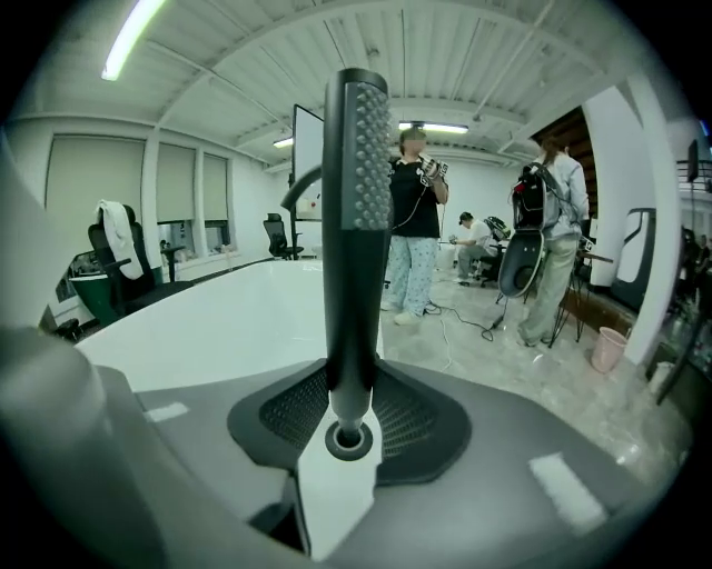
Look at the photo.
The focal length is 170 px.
Question: How far is the point at (465, 169) from me, looking through this camera? Give it in metres.
Answer: approximately 2.94 m

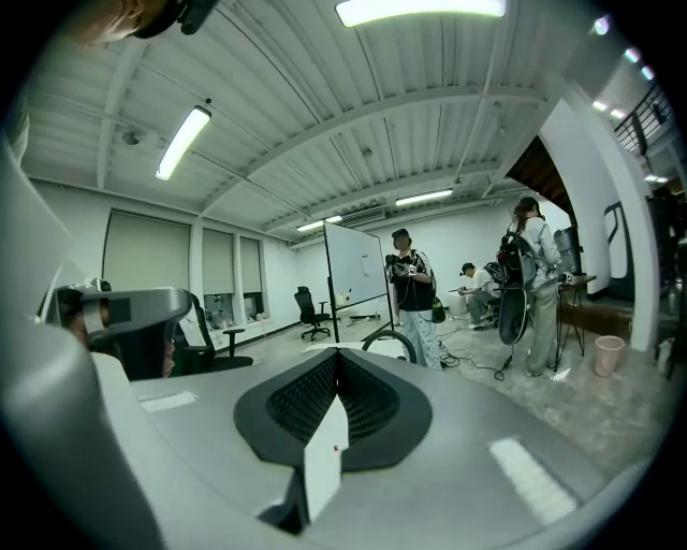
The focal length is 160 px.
Question: How far is the point at (286, 344) from me, looking through this camera? Give it in metres.
Answer: approximately 2.96 m

